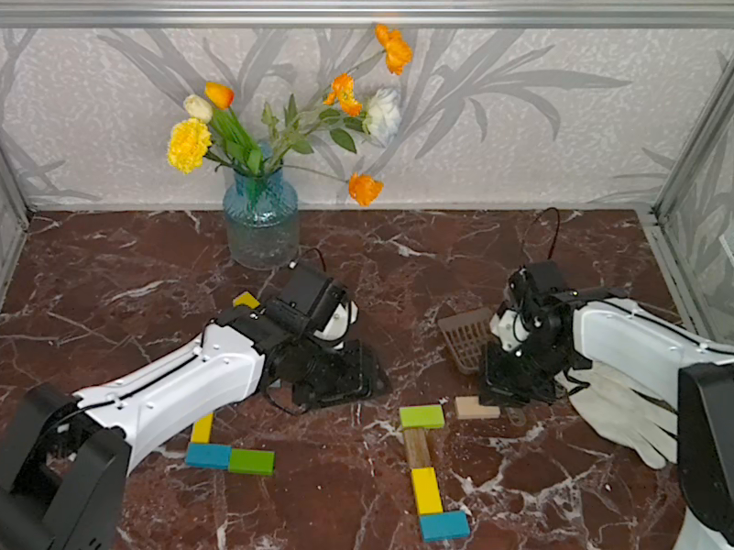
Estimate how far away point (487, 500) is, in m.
0.894
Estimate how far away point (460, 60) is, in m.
1.053
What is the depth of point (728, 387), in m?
0.515
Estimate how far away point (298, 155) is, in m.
1.007
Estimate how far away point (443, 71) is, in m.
1.068
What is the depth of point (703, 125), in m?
1.113
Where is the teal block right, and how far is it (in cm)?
(432, 526), 86.9 cm
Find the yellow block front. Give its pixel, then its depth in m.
(424, 480), 0.900 m
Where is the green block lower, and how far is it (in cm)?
(241, 462), 92.0 cm
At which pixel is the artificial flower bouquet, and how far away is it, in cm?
(206, 133), 92.2 cm
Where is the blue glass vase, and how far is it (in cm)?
(261, 210), 107.0 cm
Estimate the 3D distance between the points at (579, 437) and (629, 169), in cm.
53.1
